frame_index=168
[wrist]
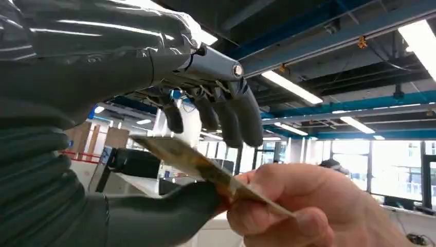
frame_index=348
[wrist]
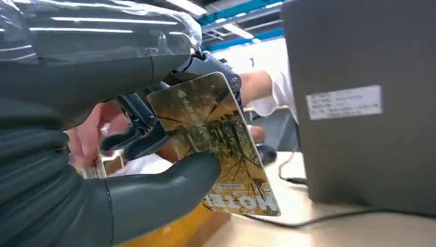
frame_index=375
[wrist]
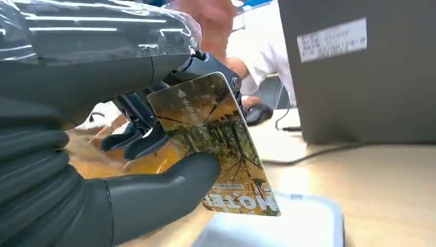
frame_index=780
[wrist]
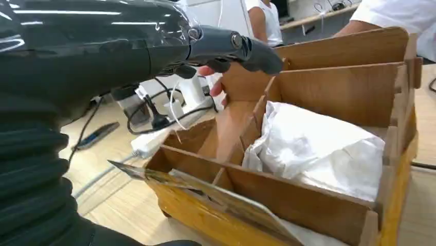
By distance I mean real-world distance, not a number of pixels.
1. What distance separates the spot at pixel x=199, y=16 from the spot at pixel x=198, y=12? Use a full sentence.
The real-world distance between the spot at pixel x=199, y=16 and the spot at pixel x=198, y=12 is approximately 0.01 m.
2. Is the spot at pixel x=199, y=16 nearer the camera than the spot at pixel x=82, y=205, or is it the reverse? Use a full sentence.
From the camera's viewpoint, the closer of the spot at pixel x=199, y=16 and the spot at pixel x=82, y=205 is the spot at pixel x=82, y=205.
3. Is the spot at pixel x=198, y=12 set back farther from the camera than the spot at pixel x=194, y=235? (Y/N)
Y
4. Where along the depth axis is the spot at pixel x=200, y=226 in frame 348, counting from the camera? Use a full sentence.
From the lens, the spot at pixel x=200, y=226 in frame 348 is about 0.27 m away.
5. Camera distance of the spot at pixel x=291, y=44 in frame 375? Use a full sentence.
The spot at pixel x=291, y=44 in frame 375 appears at a camera distance of 0.28 m.
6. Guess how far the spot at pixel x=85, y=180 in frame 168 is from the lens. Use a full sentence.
The estimated depth of the spot at pixel x=85, y=180 in frame 168 from the camera is 1.36 m.
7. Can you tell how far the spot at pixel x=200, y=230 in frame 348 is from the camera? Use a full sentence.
The spot at pixel x=200, y=230 in frame 348 has a depth from the camera of 0.27 m.
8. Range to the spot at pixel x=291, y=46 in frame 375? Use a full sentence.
Looking through the camera, the spot at pixel x=291, y=46 in frame 375 is about 0.28 m away.
